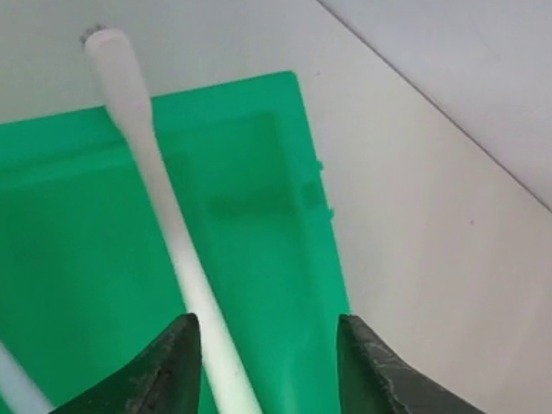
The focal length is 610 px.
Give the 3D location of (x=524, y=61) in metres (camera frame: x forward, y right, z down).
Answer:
(0.234, 0.093, -0.054)

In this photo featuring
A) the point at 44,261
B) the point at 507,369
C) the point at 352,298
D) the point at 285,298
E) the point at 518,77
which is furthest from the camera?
the point at 507,369

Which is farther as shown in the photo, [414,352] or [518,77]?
[414,352]

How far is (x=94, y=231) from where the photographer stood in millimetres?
222

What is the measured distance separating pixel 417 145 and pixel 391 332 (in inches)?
3.41

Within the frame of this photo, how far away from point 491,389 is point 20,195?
23.7 centimetres

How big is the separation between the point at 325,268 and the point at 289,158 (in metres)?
0.033

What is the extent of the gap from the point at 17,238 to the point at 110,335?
0.048m

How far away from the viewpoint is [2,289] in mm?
207

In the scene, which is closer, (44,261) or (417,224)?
(44,261)

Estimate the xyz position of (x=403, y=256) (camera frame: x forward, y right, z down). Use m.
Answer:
(0.280, 0.058, 0.023)

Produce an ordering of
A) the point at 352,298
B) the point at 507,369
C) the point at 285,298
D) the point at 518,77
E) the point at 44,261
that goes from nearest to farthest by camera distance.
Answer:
the point at 285,298
the point at 44,261
the point at 518,77
the point at 352,298
the point at 507,369

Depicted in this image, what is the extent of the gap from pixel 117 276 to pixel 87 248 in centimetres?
1.5

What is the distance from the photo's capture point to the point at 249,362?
219 millimetres

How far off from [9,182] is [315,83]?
5.05 inches

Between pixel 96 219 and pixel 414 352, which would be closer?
pixel 96 219

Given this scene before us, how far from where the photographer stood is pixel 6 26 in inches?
8.37

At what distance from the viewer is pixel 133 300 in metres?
0.227

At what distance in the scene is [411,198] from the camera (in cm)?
28.3

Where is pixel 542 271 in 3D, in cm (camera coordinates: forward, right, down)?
(31.9, 14.0, 3.4)

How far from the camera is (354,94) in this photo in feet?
0.892

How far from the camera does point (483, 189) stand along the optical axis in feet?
0.991

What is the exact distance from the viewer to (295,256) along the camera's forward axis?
17.7cm
